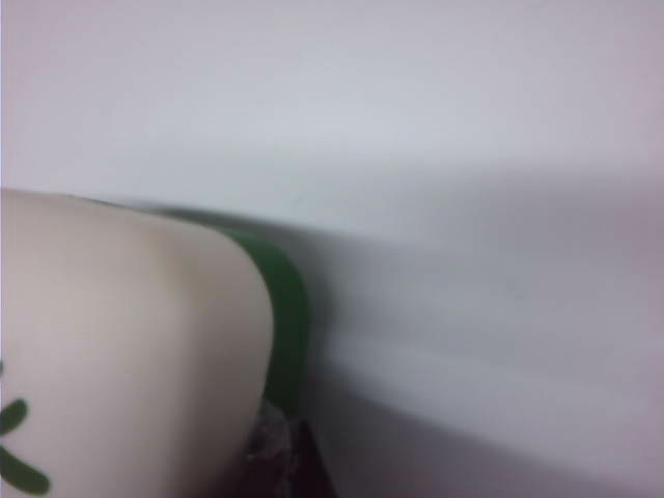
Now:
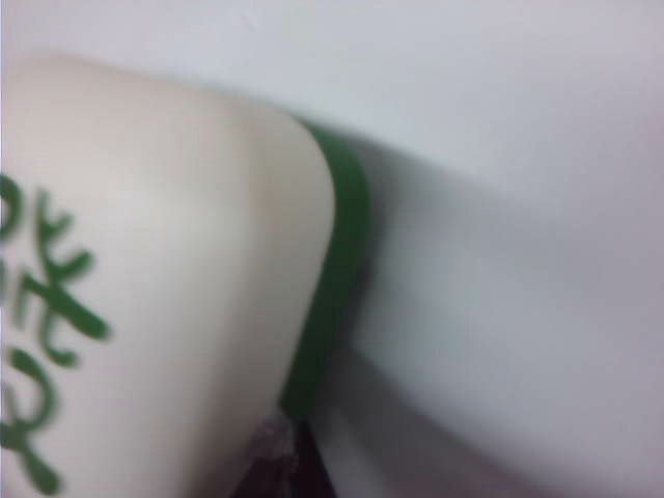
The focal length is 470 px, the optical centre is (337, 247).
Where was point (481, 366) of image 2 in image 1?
out of view
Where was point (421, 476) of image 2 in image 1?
out of view
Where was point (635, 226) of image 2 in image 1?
out of view
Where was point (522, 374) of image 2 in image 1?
out of view
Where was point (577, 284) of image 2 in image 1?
out of view
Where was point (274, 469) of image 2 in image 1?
on the gripper
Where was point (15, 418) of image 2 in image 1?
out of view
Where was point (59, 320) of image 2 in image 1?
out of view
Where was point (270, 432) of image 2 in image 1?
on the gripper
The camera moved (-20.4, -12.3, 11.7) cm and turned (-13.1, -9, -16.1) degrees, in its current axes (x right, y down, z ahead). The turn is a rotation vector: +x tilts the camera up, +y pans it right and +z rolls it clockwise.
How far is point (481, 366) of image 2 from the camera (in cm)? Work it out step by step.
Same point in image 1: out of view, so can't triangulate
Depth by eye ≈ 11.5 cm
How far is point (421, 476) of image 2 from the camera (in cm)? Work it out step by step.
Same point in image 1: out of view, so can't triangulate
Depth by eye ≈ 12.4 cm
